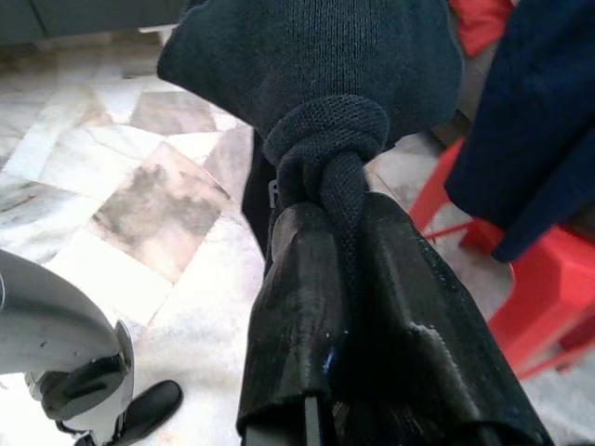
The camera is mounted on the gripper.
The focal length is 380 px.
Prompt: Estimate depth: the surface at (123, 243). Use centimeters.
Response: Maybe 88 centimeters.

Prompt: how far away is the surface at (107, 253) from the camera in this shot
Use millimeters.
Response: About 860 millimeters.

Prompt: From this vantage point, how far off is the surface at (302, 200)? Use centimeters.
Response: Estimated at 9 centimeters.

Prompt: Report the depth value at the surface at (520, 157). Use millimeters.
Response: 359 millimeters.

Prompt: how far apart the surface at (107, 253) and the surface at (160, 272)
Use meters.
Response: It's about 0.14 meters.

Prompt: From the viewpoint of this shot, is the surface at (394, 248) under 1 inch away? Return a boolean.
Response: false

